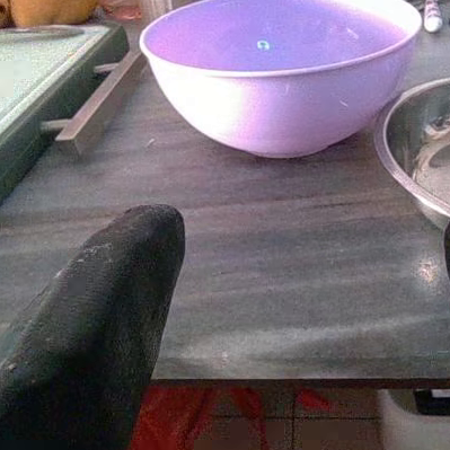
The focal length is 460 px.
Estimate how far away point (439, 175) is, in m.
0.214
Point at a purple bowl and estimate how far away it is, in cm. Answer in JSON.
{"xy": [298, 100], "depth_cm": 18.4}
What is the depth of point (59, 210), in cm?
21.7
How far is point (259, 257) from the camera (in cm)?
18.4
